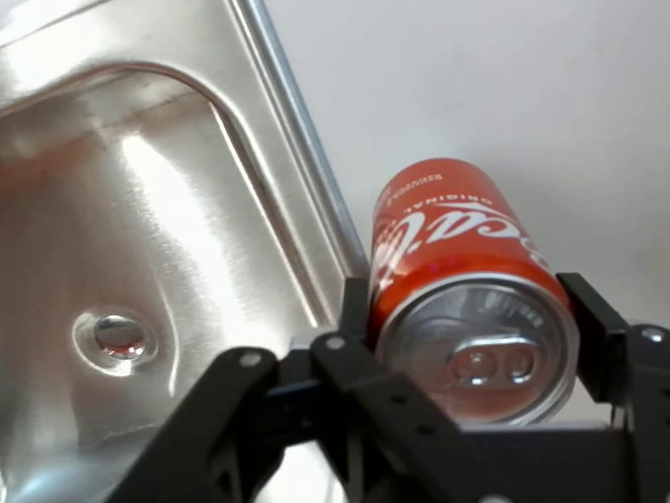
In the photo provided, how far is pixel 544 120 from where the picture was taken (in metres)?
0.24

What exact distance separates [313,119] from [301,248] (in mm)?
66

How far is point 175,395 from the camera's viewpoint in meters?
0.47

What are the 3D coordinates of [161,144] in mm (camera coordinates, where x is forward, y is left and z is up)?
(363, 114, 70)

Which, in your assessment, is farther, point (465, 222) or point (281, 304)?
point (281, 304)

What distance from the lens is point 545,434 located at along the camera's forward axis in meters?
0.09

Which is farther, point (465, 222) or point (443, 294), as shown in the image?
point (465, 222)

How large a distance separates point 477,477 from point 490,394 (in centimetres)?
7.1

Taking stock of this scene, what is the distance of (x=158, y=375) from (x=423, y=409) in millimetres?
409

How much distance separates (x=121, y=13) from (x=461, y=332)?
0.642 feet

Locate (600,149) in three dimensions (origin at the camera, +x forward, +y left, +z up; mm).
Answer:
(245, -123, 47)

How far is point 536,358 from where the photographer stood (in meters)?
0.14

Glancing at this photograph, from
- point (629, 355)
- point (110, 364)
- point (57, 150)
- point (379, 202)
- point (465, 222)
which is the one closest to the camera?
point (629, 355)

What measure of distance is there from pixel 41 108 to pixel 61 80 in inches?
5.16

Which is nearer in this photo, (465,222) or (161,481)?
(161,481)

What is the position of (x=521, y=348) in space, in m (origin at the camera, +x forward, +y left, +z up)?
(0.135, -0.047, -0.025)

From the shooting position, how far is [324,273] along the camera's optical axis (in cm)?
28.0

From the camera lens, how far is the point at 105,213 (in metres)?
0.40

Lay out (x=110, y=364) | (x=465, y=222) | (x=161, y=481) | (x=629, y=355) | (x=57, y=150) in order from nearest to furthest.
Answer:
(x=161, y=481) → (x=629, y=355) → (x=465, y=222) → (x=57, y=150) → (x=110, y=364)

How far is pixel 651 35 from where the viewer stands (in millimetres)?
222

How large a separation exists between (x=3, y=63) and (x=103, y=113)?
0.11 m

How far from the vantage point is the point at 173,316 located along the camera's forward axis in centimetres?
43.2

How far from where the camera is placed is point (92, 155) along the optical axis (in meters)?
0.37
